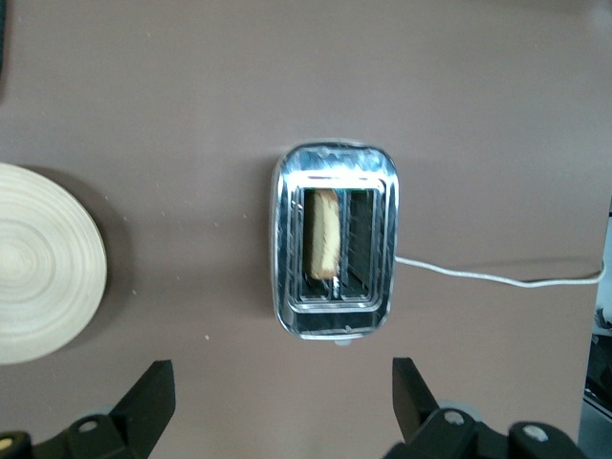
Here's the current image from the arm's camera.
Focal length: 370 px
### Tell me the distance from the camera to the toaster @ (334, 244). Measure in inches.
16.1 inches

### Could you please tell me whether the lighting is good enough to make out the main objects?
Yes, the lighting is somewhat dim but the main objects are clearly visible.

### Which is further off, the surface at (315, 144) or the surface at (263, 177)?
The surface at (263, 177)

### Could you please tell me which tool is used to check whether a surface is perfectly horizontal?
A spirit level

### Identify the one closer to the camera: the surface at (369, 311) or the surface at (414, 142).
The surface at (369, 311)

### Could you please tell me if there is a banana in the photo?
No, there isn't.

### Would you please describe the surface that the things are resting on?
They are on a plain, smooth, greyish-brown surface.

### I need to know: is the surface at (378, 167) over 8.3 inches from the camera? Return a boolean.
True

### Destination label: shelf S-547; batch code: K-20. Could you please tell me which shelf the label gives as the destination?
Shelf S-547

